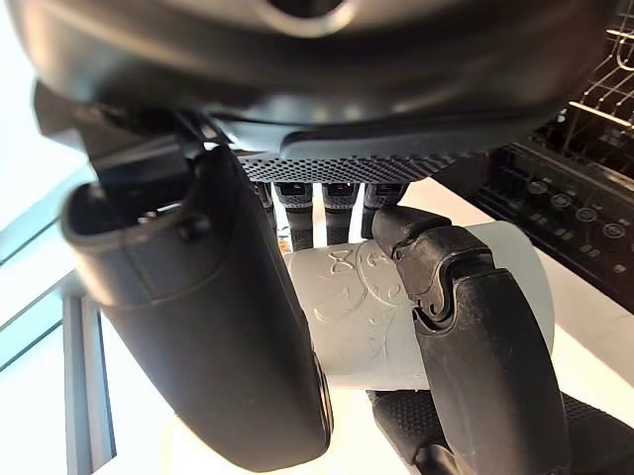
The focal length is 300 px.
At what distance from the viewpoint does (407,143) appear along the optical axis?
5.4cm

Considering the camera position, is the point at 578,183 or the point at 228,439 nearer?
the point at 228,439

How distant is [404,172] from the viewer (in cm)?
7.9

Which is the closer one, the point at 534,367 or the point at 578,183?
the point at 534,367

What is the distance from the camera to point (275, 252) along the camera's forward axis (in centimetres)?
6.8

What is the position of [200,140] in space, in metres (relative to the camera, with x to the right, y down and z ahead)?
(-0.020, -0.019, 0.053)

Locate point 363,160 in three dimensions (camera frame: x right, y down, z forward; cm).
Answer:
(1.1, -2.1, 7.1)

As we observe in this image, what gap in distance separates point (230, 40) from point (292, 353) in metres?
0.060

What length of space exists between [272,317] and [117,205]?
0.035 m

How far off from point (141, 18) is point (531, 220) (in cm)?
37.0

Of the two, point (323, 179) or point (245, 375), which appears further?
point (323, 179)

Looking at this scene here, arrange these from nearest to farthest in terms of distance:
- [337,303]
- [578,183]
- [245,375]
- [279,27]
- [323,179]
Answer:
1. [279,27]
2. [245,375]
3. [323,179]
4. [337,303]
5. [578,183]

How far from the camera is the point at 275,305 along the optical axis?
6.3 cm

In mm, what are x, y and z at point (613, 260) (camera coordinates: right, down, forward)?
(265, 11, 265)

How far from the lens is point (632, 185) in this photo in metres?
0.299

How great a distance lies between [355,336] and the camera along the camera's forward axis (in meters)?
0.107

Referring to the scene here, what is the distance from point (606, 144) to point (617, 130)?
0.075ft

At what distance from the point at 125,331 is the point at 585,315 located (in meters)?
0.278

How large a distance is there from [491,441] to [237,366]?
3.28 inches

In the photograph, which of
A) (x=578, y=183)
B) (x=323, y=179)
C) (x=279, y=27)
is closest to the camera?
(x=279, y=27)

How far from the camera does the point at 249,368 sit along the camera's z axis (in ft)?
0.203

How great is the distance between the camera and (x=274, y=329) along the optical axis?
2.48 inches

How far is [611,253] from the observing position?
26.9 centimetres
